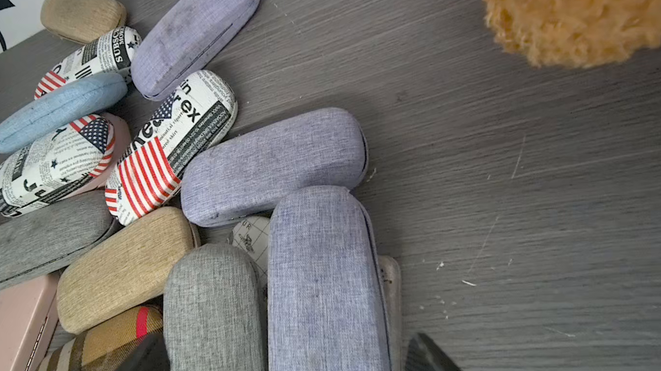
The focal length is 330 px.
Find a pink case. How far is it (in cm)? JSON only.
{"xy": [21, 322], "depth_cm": 32.2}
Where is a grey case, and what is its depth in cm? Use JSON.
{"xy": [310, 150], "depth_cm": 22.9}
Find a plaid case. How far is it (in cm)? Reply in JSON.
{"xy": [82, 362], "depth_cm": 26.8}
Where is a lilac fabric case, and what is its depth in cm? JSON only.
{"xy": [216, 8], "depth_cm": 30.4}
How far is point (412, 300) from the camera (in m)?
0.214
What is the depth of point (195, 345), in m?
0.186
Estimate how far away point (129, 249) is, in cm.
27.3
